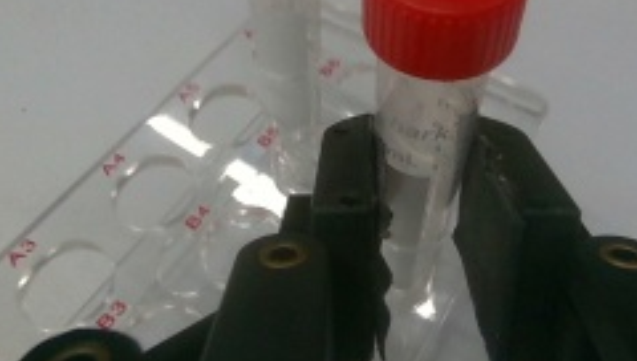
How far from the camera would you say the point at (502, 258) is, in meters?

0.075 m.

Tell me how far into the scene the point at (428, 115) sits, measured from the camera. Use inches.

2.8 in.

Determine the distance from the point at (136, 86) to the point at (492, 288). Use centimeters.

18.7 cm.

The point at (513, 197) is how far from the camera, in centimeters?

7.2 cm.

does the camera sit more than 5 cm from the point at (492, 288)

Yes.

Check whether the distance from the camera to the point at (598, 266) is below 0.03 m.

No.

